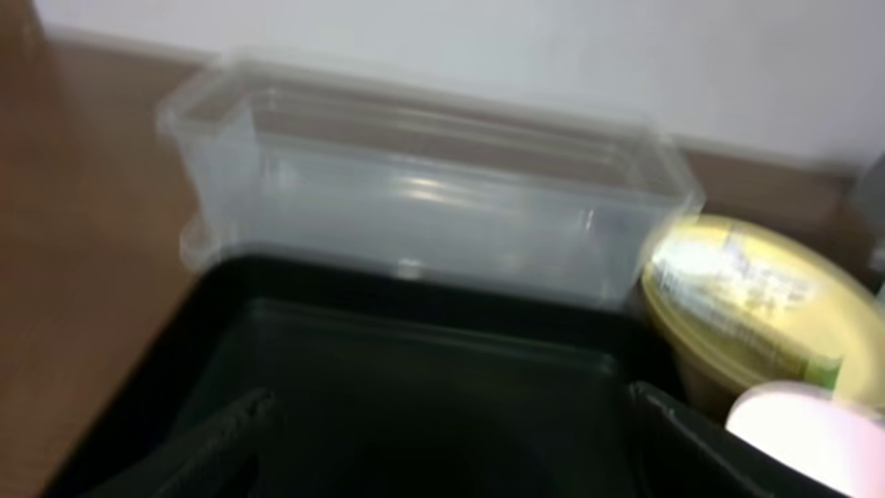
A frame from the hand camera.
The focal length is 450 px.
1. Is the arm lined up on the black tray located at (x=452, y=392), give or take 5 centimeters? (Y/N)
N.
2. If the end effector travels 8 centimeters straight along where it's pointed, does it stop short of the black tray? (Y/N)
Y.
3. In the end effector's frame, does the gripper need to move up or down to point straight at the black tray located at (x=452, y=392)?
Down.
